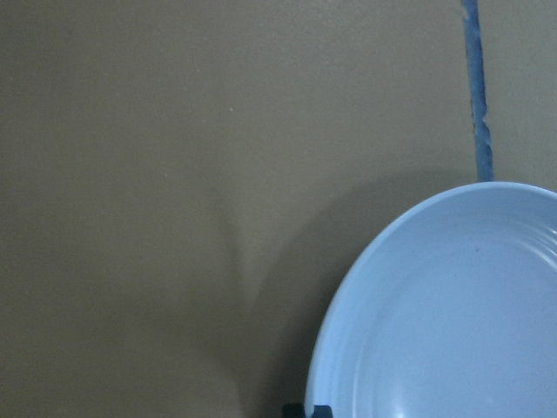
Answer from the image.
Quick one: depth of the spot at (401, 158)?
A. 0.206 m
B. 0.396 m
-> A
Quick one: depth of the spot at (534, 151)?
A. 0.129 m
B. 0.224 m
C. 0.390 m
D. 0.677 m
-> B
Quick one: depth of the spot at (18, 68)?
A. 0.344 m
B. 0.695 m
C. 1.406 m
D. 0.170 m
-> D
